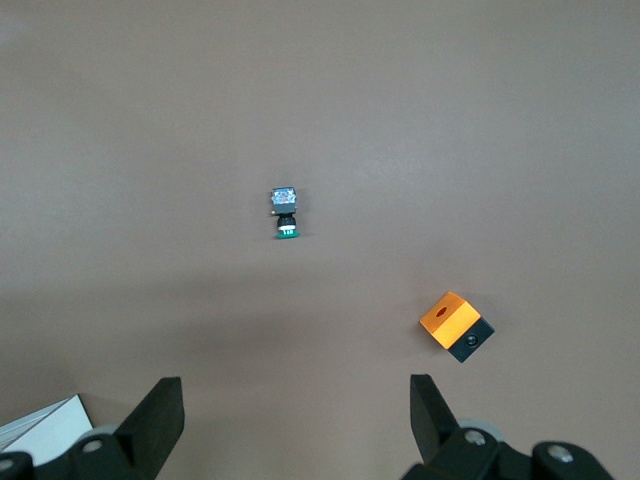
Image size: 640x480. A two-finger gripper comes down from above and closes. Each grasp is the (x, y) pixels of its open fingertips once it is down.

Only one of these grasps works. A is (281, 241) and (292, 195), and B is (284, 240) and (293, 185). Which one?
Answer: B

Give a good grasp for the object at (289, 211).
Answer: [[269, 214], [302, 212]]

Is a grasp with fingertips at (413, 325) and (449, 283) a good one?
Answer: No

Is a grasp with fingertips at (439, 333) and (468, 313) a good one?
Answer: No

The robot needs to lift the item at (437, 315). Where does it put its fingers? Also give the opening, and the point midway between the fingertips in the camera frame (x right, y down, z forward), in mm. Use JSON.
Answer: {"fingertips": [[437, 346], [475, 305]], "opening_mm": 85, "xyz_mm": [206, 130, 596]}

